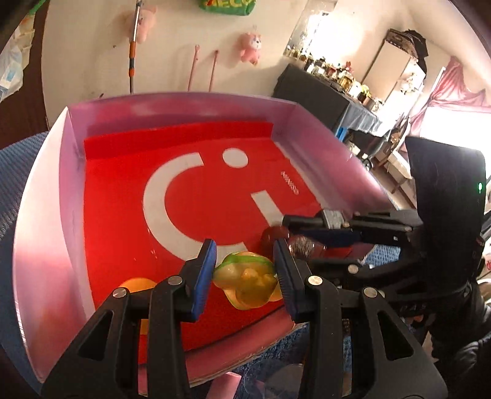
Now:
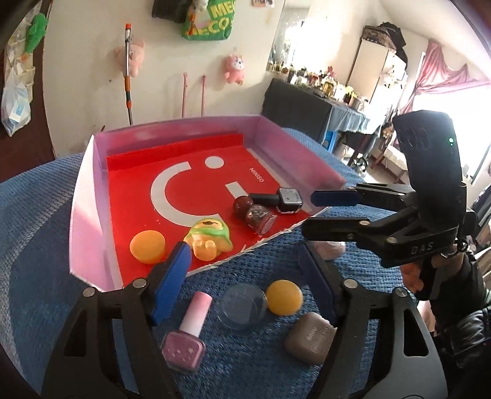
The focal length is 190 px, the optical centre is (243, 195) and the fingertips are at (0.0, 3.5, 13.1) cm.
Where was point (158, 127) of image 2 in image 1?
[160, 100]
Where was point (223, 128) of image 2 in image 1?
[248, 111]
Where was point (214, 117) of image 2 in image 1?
[236, 95]
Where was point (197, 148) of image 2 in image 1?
[212, 135]
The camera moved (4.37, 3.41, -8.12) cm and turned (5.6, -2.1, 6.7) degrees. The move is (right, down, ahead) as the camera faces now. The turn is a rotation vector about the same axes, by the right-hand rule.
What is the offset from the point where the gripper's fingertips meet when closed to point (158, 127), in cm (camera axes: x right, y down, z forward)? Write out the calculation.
Same point in image 1: (160, 100)
Lens distortion: too large to triangulate
Estimated depth ≈ 26.3 cm
Right of the camera ≈ -13.5 cm
Down from the camera ≈ -10.8 cm
Offset = (right, down, depth) - fingertips = (-13.5, -10.8, 26.3) - (0.0, 3.5, 13.1) = (-13.5, -14.3, 13.2) cm
Between the fingers? no
